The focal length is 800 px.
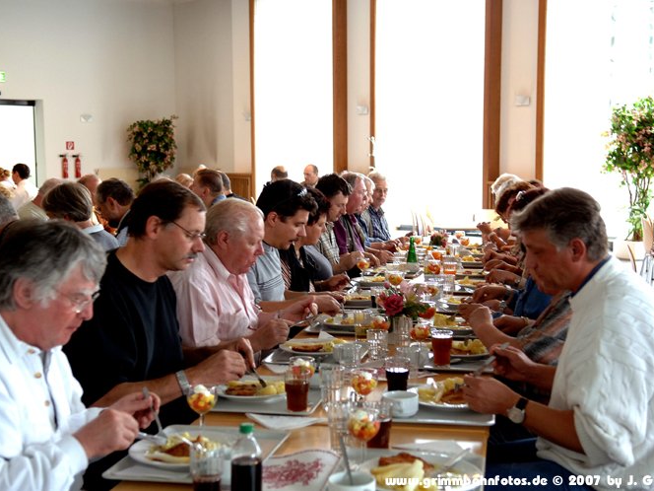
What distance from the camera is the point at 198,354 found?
3.13 metres

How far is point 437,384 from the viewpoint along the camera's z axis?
2.65 m

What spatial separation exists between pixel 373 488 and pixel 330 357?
1390 millimetres

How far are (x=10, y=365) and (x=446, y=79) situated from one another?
1165cm

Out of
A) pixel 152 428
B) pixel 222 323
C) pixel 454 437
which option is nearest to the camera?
pixel 454 437

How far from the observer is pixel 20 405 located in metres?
1.82

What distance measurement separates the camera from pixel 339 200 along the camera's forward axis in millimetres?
6101

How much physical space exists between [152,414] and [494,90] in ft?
36.1

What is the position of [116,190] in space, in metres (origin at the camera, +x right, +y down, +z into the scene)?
(-1.81, -0.47, 6.87)

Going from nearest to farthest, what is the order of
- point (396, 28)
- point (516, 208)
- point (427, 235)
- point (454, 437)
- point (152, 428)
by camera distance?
point (454, 437) → point (152, 428) → point (516, 208) → point (427, 235) → point (396, 28)

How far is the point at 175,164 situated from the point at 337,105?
367 cm

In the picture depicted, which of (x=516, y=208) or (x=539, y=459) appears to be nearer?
(x=539, y=459)

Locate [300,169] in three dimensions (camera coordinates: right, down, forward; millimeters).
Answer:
(-462, -1350, 14127)

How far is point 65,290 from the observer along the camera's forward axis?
184cm

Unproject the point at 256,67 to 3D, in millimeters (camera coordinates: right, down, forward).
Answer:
(-1250, -3157, 14186)

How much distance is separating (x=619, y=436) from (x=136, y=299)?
5.20 feet

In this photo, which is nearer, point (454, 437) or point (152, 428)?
point (454, 437)

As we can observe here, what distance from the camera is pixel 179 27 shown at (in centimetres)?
1498

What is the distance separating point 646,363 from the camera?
2.14 metres

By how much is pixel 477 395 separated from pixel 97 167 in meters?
12.5

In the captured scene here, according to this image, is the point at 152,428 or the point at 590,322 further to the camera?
the point at 152,428

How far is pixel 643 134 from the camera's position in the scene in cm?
1091

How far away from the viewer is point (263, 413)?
239 centimetres
